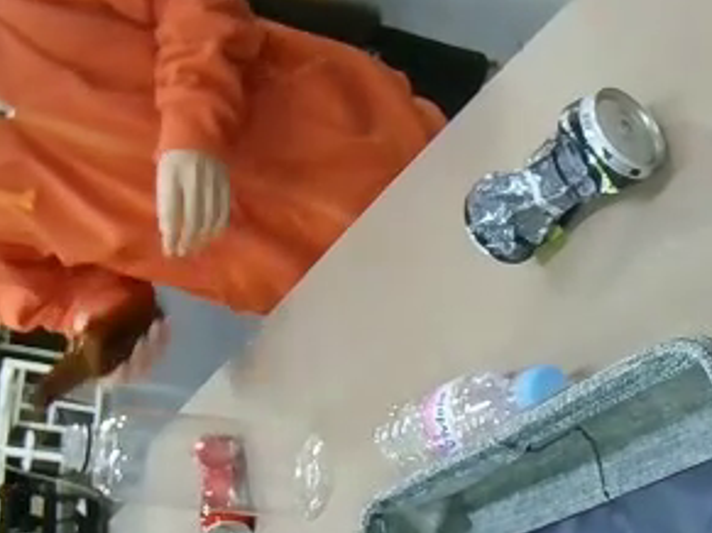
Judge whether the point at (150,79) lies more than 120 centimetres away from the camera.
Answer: no
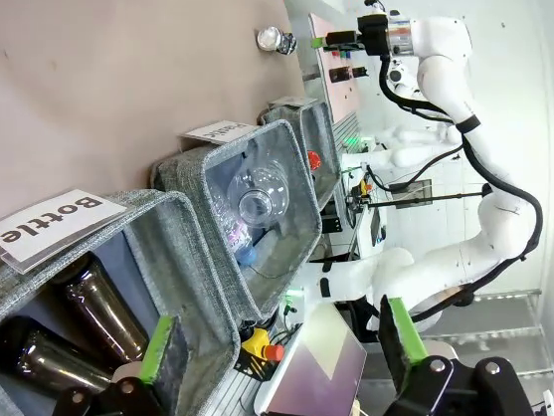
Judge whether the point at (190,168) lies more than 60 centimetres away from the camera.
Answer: no
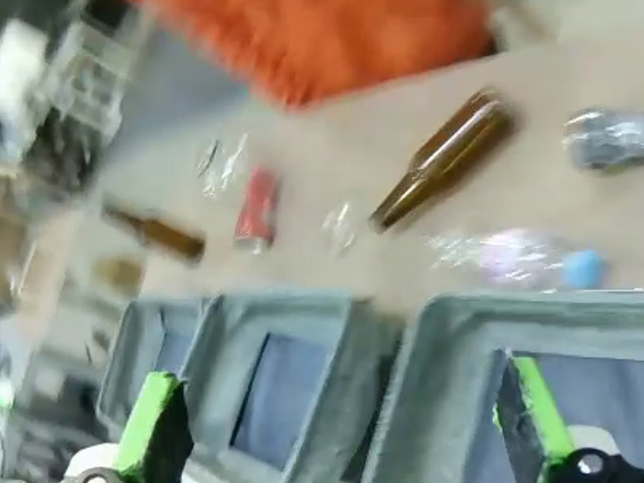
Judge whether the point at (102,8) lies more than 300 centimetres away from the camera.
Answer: yes
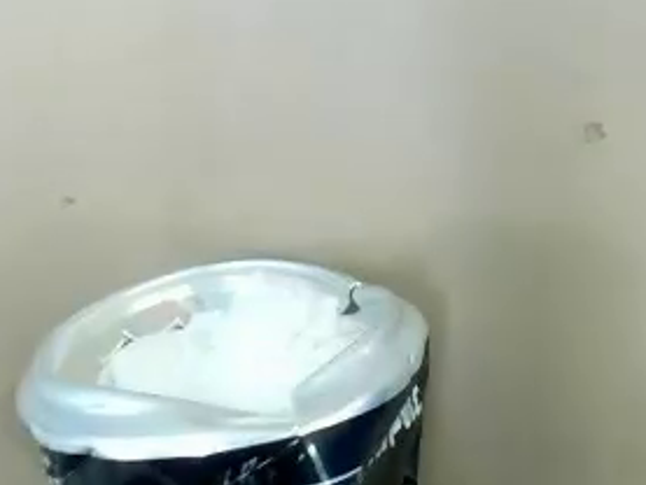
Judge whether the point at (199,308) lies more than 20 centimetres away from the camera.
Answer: no
